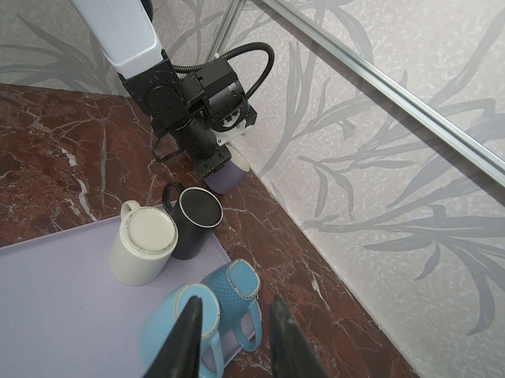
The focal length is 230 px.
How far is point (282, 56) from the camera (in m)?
0.681
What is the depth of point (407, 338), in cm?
56.2
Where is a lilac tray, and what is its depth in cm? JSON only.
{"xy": [26, 308], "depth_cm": 27.3}
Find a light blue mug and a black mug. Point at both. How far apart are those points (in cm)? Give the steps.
Light blue mug: at (233, 281), depth ≈ 31.4 cm
Black mug: at (196, 212), depth ≈ 37.5 cm
Offset across the image ≈ 9.7 cm
Depth offset = 37.5 - 31.4 = 6.1 cm
Straight-line distance = √(offset across the image² + depth offset²) = √(9.7² + 6.1²) = 11.5 cm
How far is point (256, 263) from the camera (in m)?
0.500
